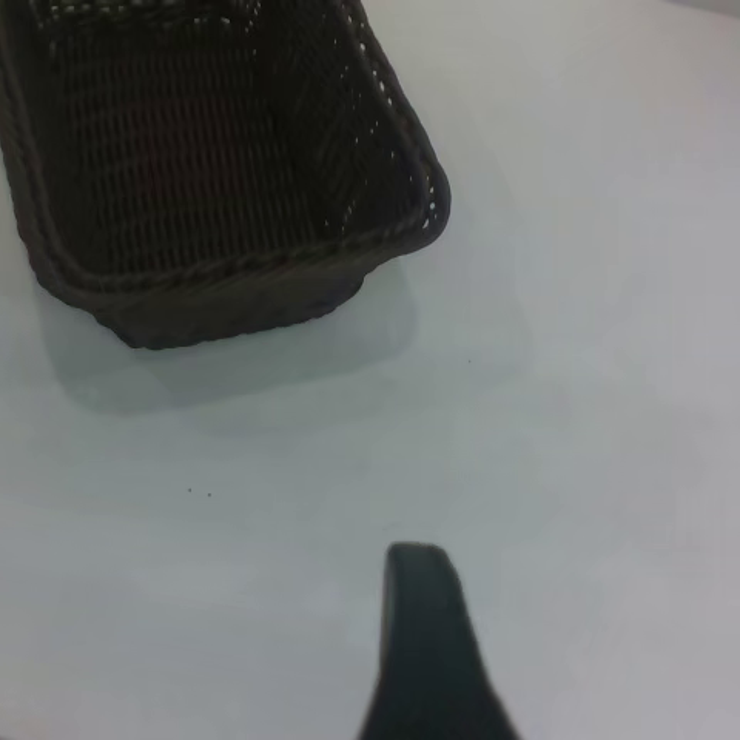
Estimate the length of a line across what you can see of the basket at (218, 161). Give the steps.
True size: about 19.7 cm
Opposite edges: (10, 186), (409, 106)
Size in the image = sqrt((409 - 10)^2 + (186 - 106)^2) = 407 px
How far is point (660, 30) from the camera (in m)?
0.681
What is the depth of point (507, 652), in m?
0.440
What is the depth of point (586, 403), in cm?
51.3
